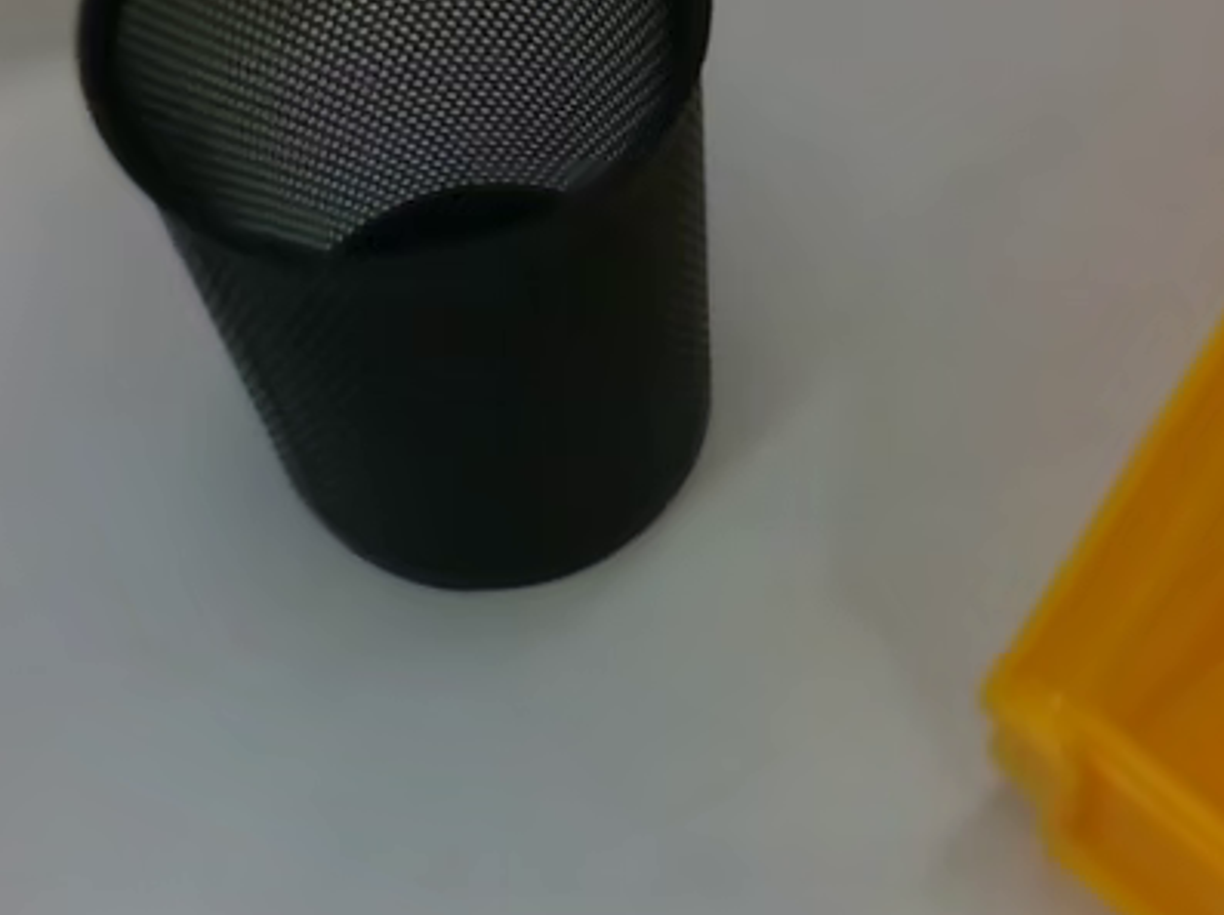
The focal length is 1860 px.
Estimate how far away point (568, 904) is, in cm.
29.9
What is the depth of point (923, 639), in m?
0.315
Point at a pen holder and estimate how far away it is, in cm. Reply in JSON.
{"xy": [423, 263], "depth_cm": 22.8}
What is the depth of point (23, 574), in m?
0.325
